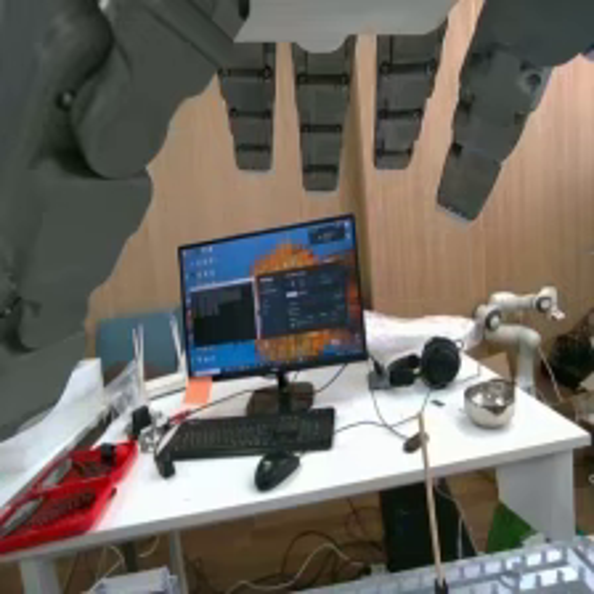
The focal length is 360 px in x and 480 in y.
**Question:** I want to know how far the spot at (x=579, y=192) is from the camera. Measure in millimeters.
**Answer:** 2764 mm, roughly.

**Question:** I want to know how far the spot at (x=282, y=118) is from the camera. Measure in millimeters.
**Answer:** 2701 mm, roughly.

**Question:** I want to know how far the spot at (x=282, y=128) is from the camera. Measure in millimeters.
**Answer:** 2707 mm, roughly.

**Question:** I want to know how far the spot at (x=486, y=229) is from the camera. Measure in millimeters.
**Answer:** 2705 mm, roughly.

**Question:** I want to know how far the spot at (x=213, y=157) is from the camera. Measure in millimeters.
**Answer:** 2689 mm, roughly.

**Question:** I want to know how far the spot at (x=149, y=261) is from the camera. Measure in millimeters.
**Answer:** 2721 mm, roughly.

